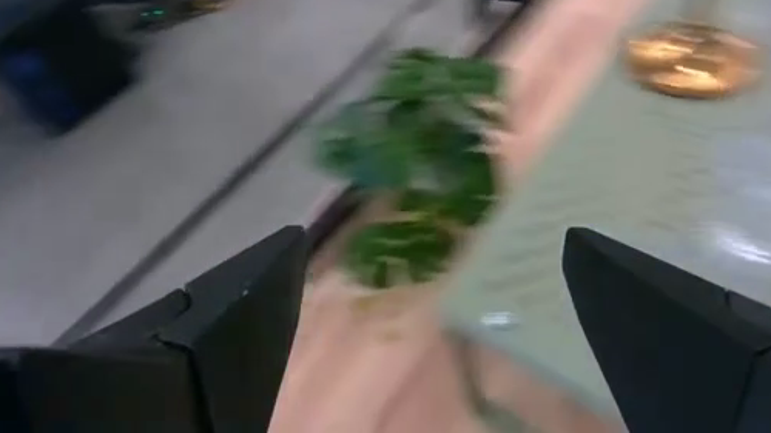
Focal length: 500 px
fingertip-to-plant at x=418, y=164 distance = 26 centimetres
